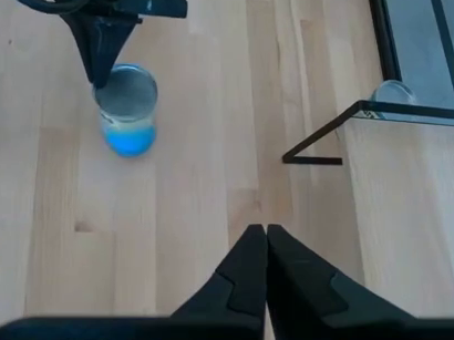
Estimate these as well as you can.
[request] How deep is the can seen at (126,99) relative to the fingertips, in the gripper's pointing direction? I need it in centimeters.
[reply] 29.3 cm
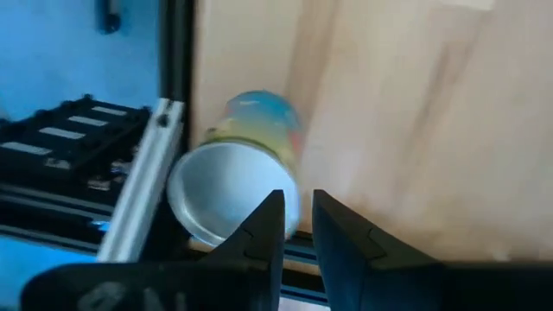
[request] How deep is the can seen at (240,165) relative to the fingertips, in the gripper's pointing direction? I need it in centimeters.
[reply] 2.7 cm
